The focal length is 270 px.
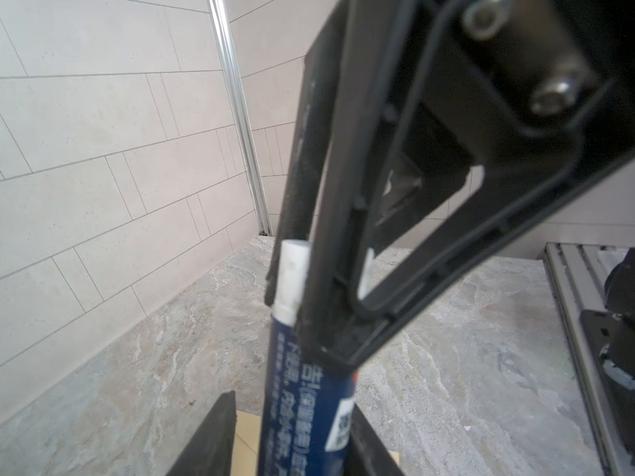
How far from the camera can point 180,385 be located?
1.277 feet

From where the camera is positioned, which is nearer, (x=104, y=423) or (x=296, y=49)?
(x=104, y=423)

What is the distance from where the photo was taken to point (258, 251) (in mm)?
777

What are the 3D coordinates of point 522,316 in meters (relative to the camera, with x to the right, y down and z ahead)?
(0.310, 0.114, 0.451)

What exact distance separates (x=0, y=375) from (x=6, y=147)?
1.174ft

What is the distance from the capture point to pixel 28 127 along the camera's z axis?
1.309 ft

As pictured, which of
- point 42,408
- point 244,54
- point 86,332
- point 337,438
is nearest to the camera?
point 337,438

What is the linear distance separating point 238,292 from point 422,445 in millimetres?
434

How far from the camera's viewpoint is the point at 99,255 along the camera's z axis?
1.635 feet

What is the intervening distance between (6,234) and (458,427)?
0.70 meters

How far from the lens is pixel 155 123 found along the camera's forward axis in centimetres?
58.8

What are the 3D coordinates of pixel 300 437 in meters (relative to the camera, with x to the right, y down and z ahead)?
(-0.005, 0.049, 0.067)

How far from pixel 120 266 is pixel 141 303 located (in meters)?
0.10

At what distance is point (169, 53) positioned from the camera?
1.993ft

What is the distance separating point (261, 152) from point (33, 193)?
55.4 centimetres

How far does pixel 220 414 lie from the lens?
76 mm

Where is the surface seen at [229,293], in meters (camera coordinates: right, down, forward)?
(-0.209, 0.124, 0.598)

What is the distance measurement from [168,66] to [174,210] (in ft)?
1.03

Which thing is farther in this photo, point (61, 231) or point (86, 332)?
point (86, 332)

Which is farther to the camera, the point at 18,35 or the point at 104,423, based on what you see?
the point at 18,35

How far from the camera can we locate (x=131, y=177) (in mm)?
546

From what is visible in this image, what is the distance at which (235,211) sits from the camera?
2.697 ft

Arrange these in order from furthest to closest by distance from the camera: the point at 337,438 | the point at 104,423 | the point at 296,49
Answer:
the point at 296,49 → the point at 104,423 → the point at 337,438
